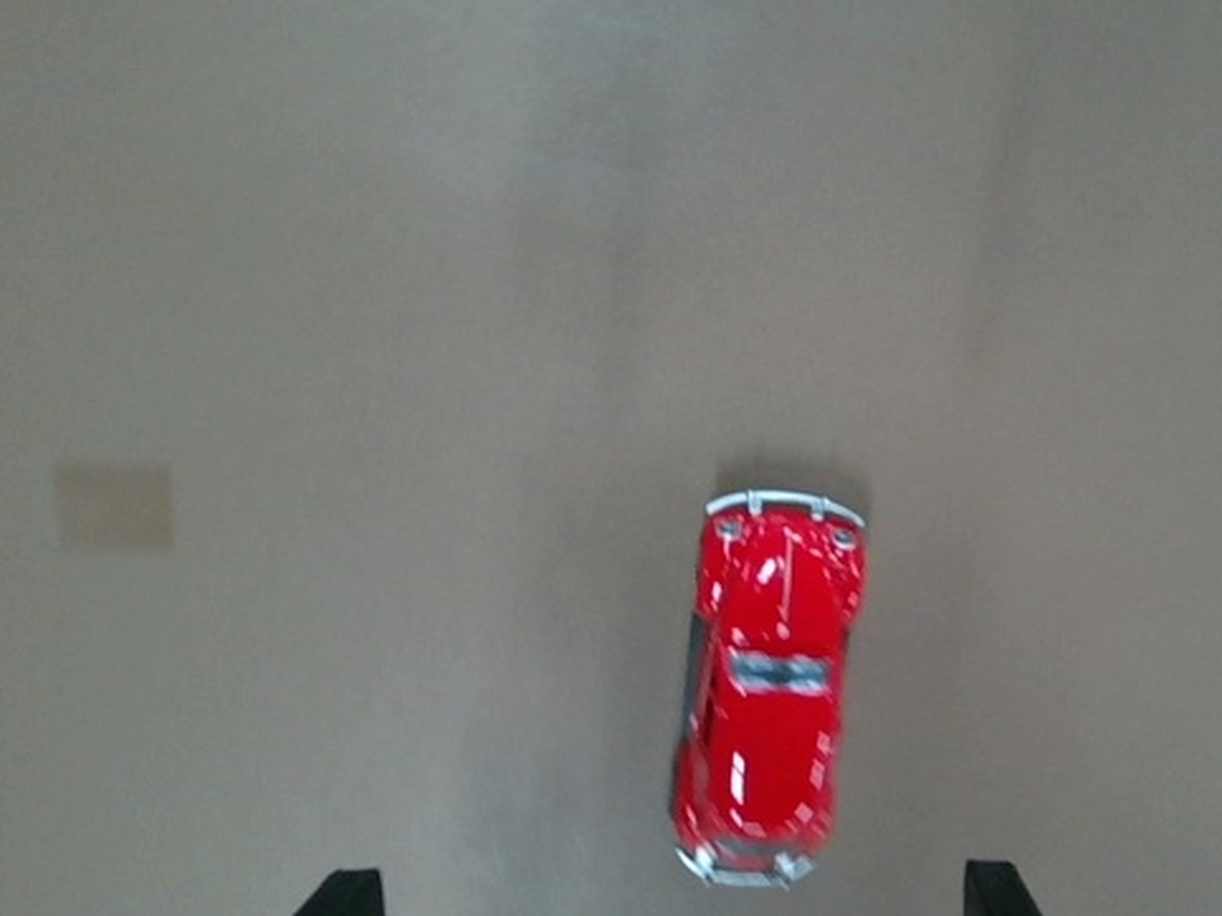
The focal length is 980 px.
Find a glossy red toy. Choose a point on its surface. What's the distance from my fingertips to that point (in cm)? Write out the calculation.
Where the fingertips would meet: pixel (680, 885), depth ≈ 16.4 cm
Glossy red toy: pixel (780, 552), depth ≈ 25.6 cm
Forward = object depth - fingertip depth = 25.6 - 16.4 = 9.2 cm
Right of the fingertips ≈ 2.0 cm
Down from the fingertips ≈ -5.2 cm
Total distance = √(forward² + right² + down²) = √(9.2² + 2.0² + (-5.2)²) = 10.8 cm
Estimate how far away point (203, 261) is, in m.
0.248
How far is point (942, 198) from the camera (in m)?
0.263
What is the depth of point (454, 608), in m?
0.274
